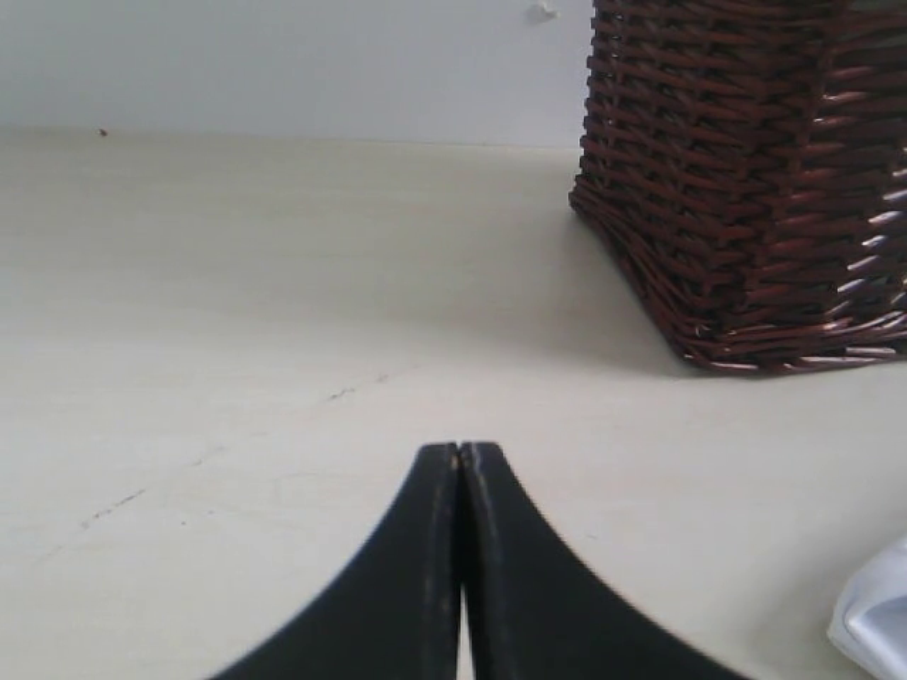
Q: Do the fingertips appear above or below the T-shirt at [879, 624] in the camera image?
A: above
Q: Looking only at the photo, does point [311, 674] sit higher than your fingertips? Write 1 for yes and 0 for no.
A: 0
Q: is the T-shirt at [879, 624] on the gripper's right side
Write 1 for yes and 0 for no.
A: 1
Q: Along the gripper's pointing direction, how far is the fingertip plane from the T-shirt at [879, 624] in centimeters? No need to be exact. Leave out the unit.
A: 12
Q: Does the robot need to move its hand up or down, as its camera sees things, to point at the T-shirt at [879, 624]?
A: down
